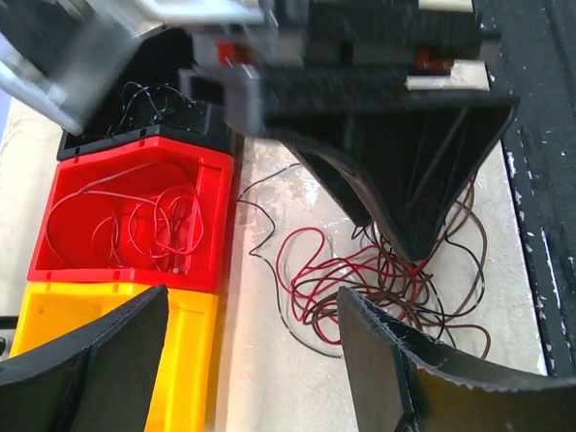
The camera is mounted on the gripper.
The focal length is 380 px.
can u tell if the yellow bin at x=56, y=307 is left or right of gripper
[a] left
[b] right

[a]

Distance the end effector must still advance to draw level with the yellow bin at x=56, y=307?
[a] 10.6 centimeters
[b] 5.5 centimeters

[a]

